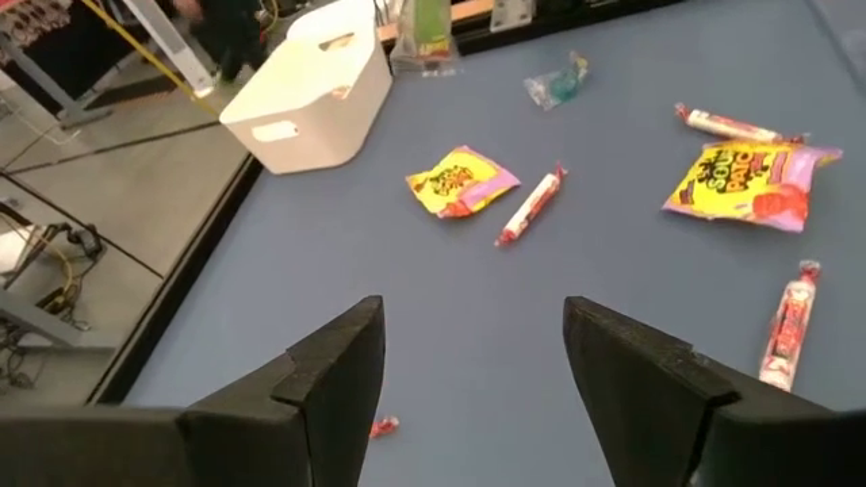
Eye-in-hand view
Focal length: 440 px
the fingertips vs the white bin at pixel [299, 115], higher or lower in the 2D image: lower
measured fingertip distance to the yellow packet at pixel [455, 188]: 27 cm
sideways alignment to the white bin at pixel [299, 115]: 15 cm to the left
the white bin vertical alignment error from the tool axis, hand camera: 3 cm up
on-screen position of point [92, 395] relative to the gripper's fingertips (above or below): below
